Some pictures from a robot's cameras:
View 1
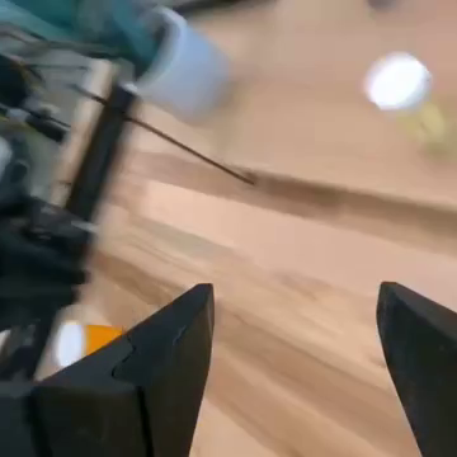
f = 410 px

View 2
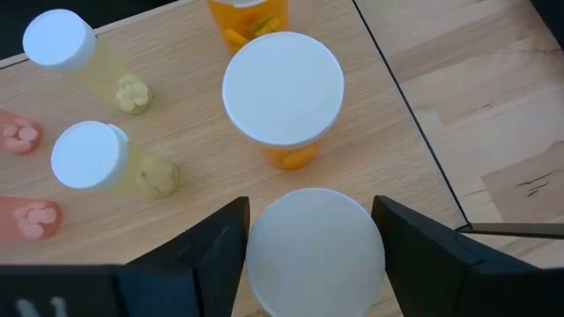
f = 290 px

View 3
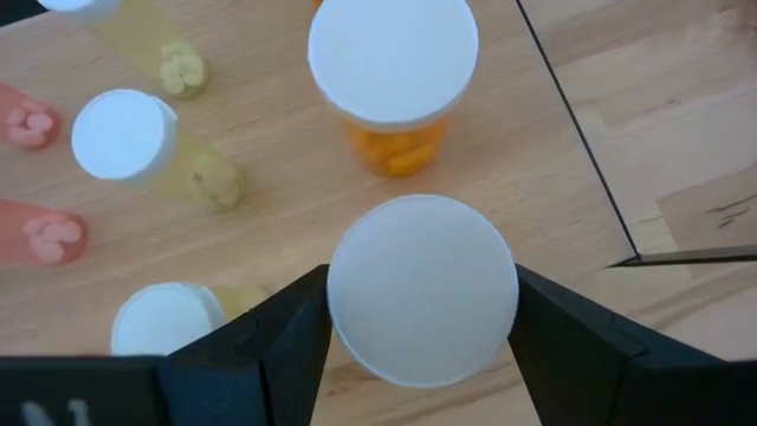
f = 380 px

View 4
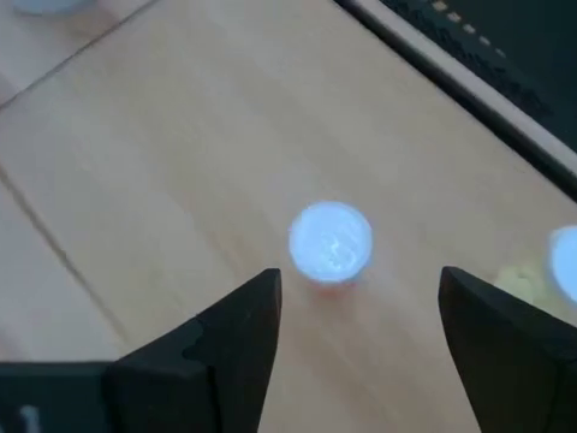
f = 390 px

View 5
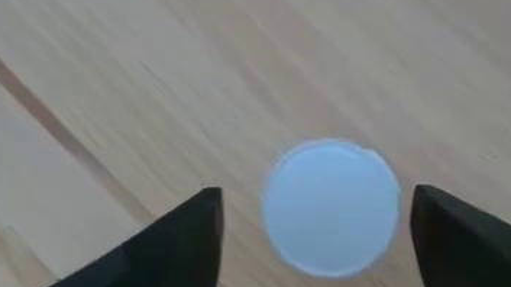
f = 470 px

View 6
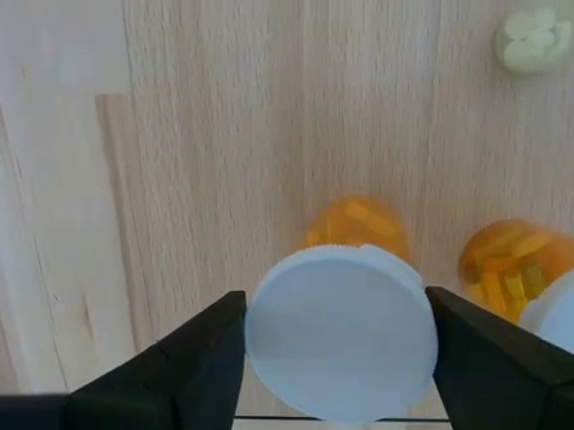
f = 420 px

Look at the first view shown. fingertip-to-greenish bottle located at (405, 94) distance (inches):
5
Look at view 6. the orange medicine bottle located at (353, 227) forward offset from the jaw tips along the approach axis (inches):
2
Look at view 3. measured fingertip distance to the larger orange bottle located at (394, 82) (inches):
2
